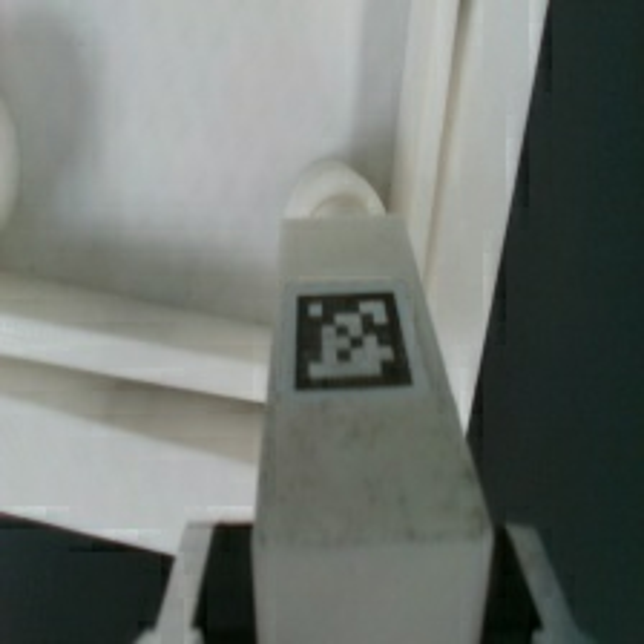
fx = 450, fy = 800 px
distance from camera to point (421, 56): 13.8 cm
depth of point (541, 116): 16.1 cm
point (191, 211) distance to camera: 15.0 cm
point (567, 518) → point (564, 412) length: 2.7 cm
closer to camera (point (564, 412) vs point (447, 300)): point (447, 300)
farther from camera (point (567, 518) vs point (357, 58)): point (567, 518)
